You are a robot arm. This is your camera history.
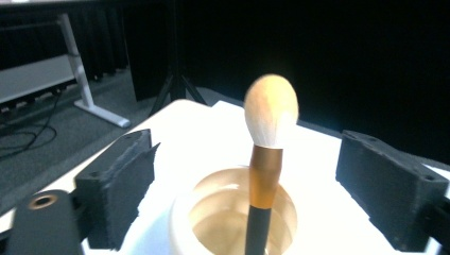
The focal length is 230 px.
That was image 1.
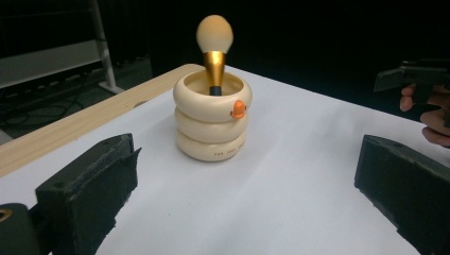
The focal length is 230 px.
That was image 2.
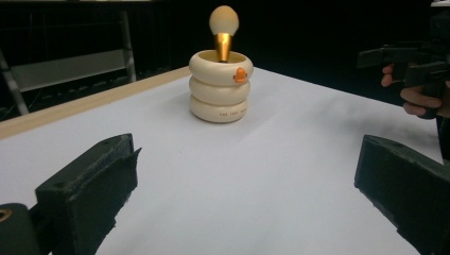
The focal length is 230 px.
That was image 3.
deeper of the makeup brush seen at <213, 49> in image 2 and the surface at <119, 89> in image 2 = surface at <119, 89> in image 2
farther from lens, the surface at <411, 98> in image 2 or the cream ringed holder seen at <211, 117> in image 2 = surface at <411, 98> in image 2
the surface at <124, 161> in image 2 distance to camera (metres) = 0.073
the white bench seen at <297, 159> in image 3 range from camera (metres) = 0.318
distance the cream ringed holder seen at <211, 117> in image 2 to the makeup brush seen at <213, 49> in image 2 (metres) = 0.098
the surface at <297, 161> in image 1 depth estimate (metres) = 0.346
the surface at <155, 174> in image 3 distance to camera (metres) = 0.275
